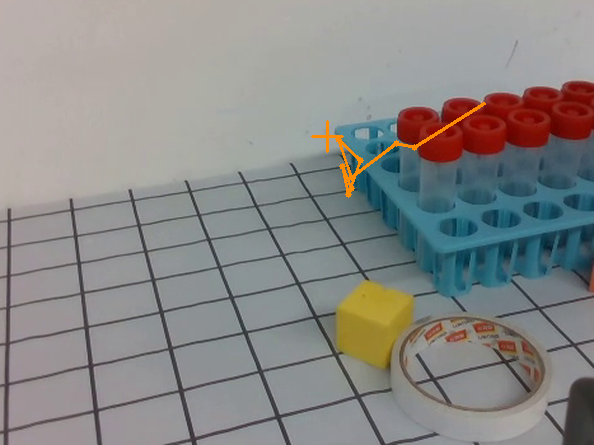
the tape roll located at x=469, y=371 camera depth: 463 mm
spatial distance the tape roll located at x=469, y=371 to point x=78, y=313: 258 mm
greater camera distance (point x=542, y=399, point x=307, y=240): point x=307, y=240
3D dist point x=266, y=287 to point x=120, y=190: 193 mm
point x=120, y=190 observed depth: 666 mm
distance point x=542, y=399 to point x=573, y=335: 86 mm
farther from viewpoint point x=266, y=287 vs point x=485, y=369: point x=266, y=287
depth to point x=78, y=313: 522 mm
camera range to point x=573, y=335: 492 mm
